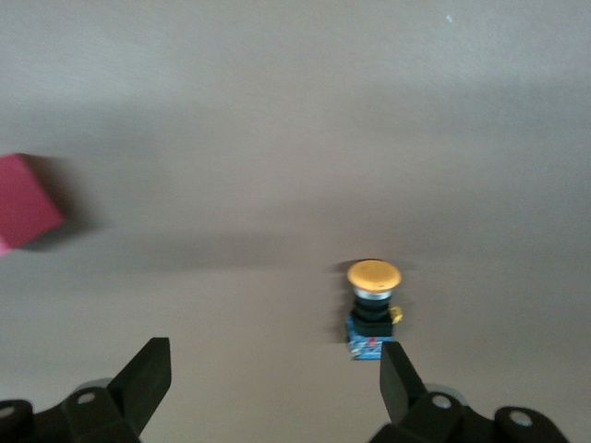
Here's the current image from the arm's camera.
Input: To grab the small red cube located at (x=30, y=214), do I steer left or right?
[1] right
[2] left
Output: [2]
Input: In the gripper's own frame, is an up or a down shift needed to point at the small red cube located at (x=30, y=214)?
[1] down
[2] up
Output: [2]
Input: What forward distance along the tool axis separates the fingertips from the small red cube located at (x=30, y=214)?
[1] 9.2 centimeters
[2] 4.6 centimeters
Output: [1]
